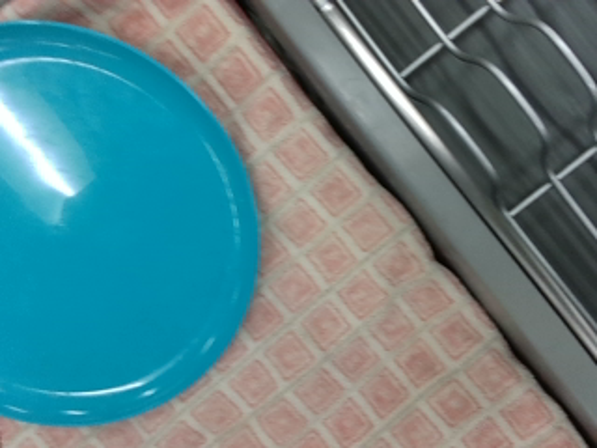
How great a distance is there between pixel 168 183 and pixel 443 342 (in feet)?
0.466

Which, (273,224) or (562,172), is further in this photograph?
(562,172)

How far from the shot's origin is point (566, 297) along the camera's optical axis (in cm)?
23.2

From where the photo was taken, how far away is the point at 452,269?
0.863ft

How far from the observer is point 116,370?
263 millimetres

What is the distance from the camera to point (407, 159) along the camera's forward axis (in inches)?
9.09

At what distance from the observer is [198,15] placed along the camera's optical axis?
245 millimetres

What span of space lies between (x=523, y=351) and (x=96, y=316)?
19.1 centimetres

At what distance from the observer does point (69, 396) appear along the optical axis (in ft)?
0.869

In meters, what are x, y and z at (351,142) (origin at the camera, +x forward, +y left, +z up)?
(0.262, -0.020, 0.037)

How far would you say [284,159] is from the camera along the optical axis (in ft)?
0.825

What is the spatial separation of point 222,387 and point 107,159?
0.116 meters

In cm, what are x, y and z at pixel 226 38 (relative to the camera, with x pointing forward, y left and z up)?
(24.5, 3.5, 7.9)

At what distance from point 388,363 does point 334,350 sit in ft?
0.087

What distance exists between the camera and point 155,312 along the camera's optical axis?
260 millimetres

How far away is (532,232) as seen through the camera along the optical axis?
1.037 feet

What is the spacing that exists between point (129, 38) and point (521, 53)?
8.14 inches

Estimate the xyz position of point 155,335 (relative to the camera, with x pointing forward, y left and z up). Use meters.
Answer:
(0.261, 0.070, -0.051)

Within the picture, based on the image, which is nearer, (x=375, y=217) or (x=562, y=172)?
(x=375, y=217)

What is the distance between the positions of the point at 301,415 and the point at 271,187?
106 millimetres

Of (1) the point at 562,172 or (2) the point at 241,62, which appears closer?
(2) the point at 241,62
